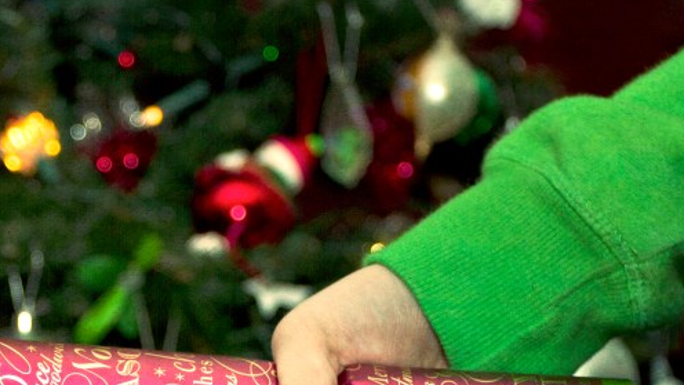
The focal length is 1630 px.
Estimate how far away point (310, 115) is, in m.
0.77
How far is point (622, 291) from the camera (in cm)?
52.9
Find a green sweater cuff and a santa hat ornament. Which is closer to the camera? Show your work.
Green sweater cuff: at (512, 278), depth ≈ 53.2 cm
Santa hat ornament: at (253, 193), depth ≈ 71.0 cm
Depths: 53.2 < 71.0
Answer: green sweater cuff
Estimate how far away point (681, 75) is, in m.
0.54
